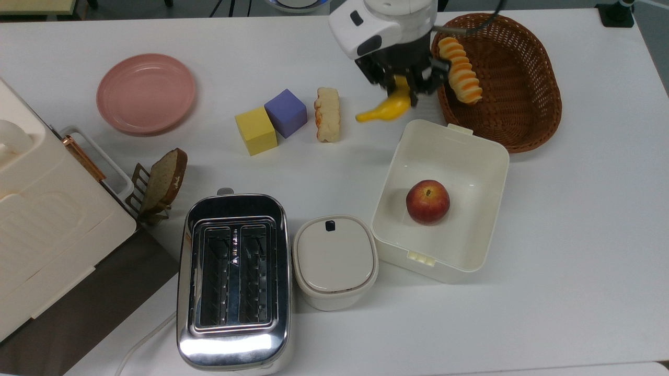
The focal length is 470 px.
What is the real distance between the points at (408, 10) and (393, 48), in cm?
6.9
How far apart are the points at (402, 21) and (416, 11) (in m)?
0.019
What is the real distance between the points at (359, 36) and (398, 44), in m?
0.062
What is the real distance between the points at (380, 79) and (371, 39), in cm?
16.3
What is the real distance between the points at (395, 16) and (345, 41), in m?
0.064
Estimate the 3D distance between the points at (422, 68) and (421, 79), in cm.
5.4
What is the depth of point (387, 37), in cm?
54.6
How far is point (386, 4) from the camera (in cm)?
51.3
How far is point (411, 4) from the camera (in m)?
0.510
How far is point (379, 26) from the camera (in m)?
0.532
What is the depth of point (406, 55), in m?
0.593
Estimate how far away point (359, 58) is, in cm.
66.8
